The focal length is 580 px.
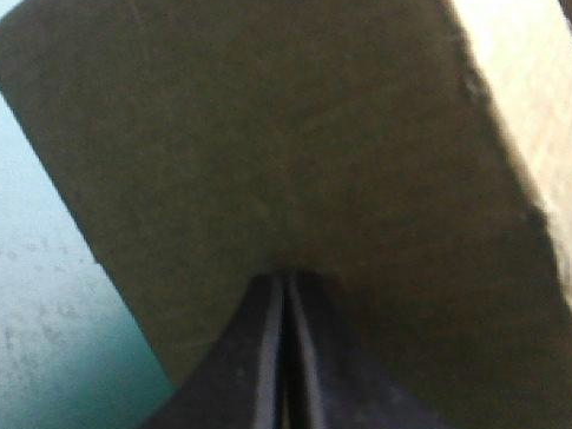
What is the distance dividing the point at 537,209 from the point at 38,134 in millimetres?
110

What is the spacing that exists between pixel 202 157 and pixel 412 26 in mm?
51

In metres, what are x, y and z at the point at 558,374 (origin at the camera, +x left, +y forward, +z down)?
(-0.048, 0.106, 0.028)

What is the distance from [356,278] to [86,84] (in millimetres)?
71

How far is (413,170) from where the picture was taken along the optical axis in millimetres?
101

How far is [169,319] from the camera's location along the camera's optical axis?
14.9 cm

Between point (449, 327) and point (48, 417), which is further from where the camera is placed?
point (48, 417)

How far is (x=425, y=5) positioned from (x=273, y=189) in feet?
0.15

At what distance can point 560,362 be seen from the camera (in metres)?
0.10

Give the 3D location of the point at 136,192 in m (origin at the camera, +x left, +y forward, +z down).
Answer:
(0.034, 0.134, -0.005)

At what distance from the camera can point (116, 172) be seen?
0.438ft

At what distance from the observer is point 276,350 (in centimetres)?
9.1

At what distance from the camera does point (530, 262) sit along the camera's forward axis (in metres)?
0.10

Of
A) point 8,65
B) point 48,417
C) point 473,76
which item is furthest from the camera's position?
point 48,417

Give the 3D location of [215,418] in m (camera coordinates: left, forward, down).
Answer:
(0.008, 0.071, 0.024)

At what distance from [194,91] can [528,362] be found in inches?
3.14

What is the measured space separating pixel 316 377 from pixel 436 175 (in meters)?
0.04

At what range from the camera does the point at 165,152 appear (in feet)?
0.41

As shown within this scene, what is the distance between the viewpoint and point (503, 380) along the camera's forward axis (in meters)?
0.11

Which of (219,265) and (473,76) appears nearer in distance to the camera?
(473,76)

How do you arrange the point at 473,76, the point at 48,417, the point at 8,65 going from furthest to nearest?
the point at 48,417 > the point at 8,65 > the point at 473,76

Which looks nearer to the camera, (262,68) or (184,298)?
(262,68)

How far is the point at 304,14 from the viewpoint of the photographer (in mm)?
97
